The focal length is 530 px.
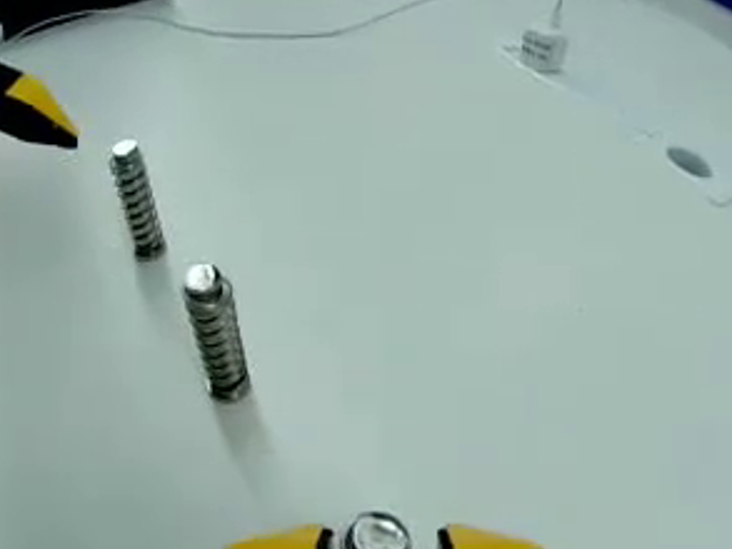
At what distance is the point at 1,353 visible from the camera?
0.621 ft

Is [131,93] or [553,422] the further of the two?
[131,93]

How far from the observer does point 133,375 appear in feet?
0.623

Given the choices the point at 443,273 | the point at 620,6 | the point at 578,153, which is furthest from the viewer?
the point at 620,6

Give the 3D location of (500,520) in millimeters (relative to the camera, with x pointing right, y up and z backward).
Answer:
(45, -83, -159)

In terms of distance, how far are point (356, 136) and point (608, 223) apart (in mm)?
164

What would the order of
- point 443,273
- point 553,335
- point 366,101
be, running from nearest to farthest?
point 553,335 < point 443,273 < point 366,101

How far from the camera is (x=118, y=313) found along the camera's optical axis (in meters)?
0.212

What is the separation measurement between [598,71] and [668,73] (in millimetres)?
129

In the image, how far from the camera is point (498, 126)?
0.352m

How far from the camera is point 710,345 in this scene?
21.8 cm

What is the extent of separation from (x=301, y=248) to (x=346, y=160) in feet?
0.265

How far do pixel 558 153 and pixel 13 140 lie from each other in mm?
390

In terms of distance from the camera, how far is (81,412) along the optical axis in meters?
0.175

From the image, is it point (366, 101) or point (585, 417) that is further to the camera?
point (366, 101)

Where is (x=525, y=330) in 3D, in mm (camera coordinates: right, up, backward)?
(69, -24, -220)

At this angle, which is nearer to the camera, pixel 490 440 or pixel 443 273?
pixel 490 440

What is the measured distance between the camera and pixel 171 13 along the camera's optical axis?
1.693 feet

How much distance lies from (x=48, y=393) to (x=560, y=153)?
1.074ft

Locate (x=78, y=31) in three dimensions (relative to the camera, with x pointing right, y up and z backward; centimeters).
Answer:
(-32.9, 27.7, -48.9)

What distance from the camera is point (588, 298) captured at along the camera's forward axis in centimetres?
23.6

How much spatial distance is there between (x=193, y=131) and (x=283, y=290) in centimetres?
15.9

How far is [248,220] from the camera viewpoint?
0.854ft
